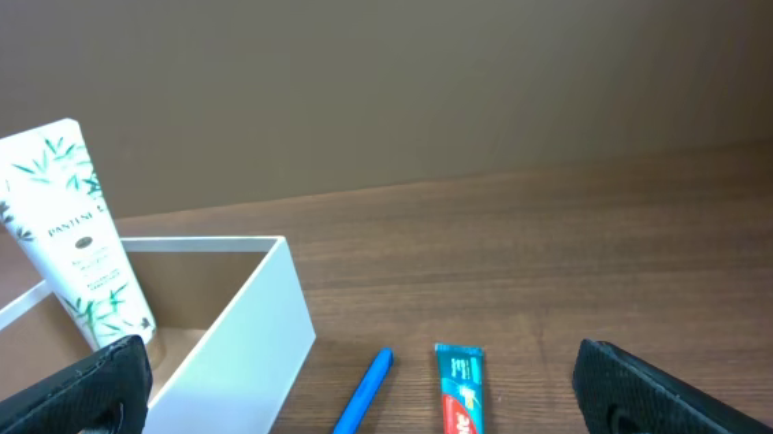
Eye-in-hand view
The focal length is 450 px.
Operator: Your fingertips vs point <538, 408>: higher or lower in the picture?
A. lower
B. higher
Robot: B.
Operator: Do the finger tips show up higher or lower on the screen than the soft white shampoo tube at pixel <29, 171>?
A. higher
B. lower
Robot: B.
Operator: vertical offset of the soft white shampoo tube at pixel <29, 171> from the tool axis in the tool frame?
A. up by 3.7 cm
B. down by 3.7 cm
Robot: B.
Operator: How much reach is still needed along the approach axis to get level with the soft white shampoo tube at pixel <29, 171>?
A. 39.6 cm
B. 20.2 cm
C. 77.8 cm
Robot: B.
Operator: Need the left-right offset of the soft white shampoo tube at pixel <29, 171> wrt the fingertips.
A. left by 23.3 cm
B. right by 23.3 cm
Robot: A.
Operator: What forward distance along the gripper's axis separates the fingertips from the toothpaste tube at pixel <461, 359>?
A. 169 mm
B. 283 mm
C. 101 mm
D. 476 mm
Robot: A.
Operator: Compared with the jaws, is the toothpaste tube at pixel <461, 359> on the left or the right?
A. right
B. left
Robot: A.
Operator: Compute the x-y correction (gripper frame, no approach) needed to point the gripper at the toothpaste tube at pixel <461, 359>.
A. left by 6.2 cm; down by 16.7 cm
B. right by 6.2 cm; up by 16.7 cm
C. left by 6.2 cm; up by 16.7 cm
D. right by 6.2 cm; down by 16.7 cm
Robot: D.
